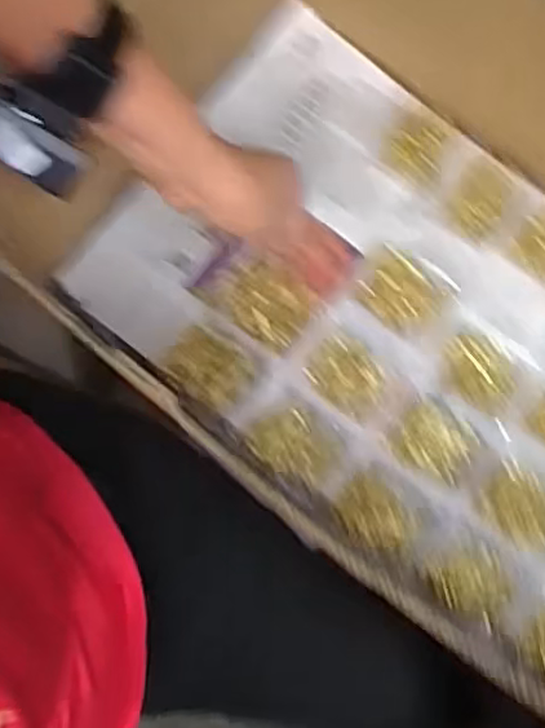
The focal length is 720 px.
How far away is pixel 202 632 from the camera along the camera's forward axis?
57.6 centimetres

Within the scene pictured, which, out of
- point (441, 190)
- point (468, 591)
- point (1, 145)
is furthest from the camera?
point (441, 190)

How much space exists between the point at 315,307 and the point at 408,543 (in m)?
0.191

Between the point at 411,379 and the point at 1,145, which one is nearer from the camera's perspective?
the point at 1,145

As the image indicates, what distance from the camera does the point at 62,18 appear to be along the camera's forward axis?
1.180 feet

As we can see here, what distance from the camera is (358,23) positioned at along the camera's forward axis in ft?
1.982

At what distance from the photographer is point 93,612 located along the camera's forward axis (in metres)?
0.452

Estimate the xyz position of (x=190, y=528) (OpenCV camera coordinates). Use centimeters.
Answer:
(-6.6, 13.9, 61.1)

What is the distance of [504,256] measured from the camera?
568mm

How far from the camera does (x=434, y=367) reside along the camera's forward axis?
54.9 cm

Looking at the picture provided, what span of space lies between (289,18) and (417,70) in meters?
0.113

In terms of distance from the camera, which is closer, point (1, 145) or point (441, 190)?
point (1, 145)

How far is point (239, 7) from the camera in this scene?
0.612m

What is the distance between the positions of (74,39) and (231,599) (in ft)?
1.371

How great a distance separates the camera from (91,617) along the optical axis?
449 mm

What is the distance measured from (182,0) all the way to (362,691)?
0.572 metres

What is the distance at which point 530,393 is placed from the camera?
1.794ft

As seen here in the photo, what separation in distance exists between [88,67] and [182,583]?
0.394 m

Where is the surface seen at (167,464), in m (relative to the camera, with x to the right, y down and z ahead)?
(-0.086, 0.087, 0.624)

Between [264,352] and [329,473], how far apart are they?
0.104 meters

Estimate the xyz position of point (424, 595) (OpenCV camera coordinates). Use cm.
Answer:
(10.9, 16.5, 50.0)

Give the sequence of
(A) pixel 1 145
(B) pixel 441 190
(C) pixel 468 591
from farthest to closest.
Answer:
(B) pixel 441 190
(C) pixel 468 591
(A) pixel 1 145

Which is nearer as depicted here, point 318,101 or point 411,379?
point 411,379
